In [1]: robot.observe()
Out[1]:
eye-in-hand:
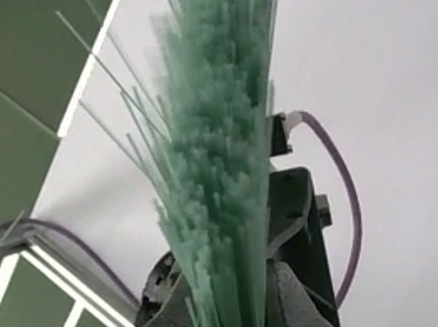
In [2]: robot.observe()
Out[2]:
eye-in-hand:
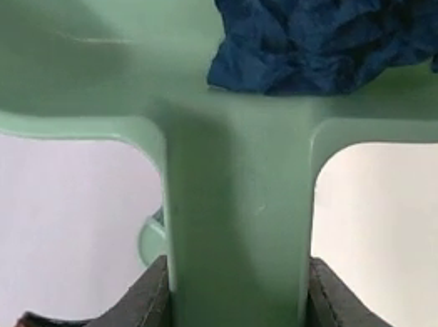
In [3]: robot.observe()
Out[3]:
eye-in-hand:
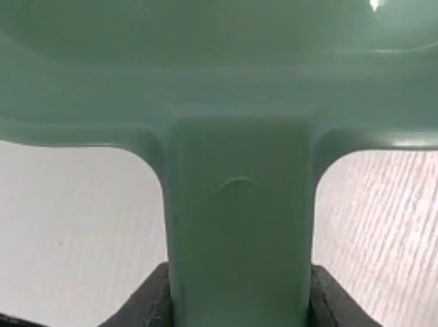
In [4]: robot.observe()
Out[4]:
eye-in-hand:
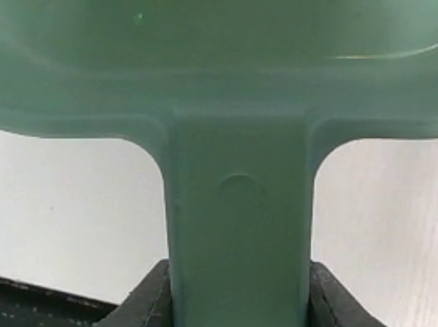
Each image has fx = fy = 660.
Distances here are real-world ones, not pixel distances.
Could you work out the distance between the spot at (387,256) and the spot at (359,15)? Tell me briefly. They're about 23.4cm apart.
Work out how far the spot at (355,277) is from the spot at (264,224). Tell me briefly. Roughly 25.6cm in a straight line.
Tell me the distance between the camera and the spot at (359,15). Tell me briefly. Estimated at 14.3cm.
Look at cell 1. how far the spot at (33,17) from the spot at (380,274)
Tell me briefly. 110.9cm
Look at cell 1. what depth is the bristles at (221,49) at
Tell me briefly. 12.0cm, roughly.
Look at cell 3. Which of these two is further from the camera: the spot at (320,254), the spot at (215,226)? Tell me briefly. The spot at (320,254) is further away.
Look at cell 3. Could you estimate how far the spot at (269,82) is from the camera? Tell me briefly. 12.8cm.
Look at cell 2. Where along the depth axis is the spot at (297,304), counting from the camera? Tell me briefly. Maybe 11.9cm.
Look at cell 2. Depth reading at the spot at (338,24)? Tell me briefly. Maybe 11.1cm.
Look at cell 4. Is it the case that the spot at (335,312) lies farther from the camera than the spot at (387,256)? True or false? False
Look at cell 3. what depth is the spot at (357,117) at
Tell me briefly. Around 11.6cm.
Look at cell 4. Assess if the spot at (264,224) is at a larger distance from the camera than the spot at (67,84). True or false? False
